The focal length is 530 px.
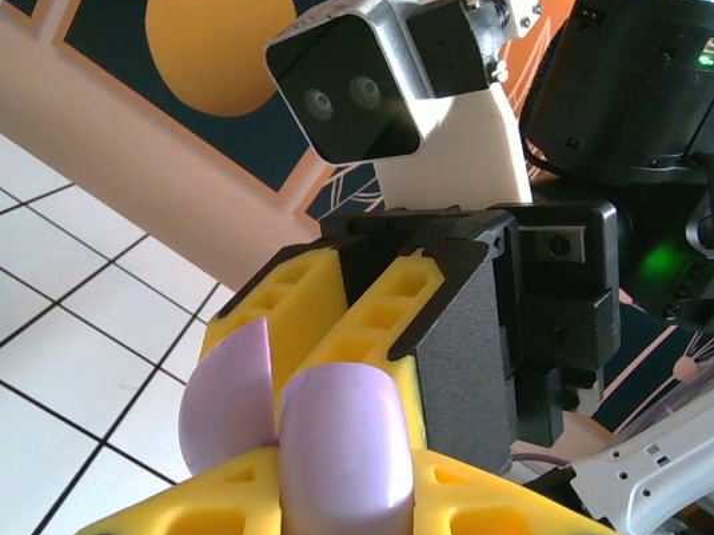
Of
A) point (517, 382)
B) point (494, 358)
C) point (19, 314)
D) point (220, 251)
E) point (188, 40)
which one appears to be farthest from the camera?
point (220, 251)

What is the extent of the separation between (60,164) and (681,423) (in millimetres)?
723

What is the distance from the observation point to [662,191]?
0.199 meters

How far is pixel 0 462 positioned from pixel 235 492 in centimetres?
31.7

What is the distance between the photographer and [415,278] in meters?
0.129

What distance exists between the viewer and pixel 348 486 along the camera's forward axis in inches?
2.64

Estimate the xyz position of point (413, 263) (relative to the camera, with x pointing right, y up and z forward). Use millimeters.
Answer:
(14, 1, 132)

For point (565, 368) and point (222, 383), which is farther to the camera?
point (565, 368)

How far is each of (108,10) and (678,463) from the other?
2.355 feet

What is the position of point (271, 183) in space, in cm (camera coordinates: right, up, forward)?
(-10.8, 10.6, 66.6)

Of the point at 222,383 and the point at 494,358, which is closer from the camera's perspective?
the point at 222,383

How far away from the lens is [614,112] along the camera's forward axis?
0.590 feet

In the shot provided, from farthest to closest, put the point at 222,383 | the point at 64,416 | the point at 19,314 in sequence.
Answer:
1. the point at 19,314
2. the point at 64,416
3. the point at 222,383

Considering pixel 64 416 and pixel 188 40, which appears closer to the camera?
pixel 64 416

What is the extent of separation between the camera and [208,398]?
93 millimetres

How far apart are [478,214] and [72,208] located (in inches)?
21.12

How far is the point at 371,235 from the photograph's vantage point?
16.8 cm

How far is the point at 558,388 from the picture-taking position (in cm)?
15.2

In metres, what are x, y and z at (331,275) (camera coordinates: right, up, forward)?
(-0.007, -0.002, 0.152)

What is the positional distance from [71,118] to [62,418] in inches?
17.20

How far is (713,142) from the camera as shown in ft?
0.631

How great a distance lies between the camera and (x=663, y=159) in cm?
18.6

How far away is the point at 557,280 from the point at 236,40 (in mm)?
567
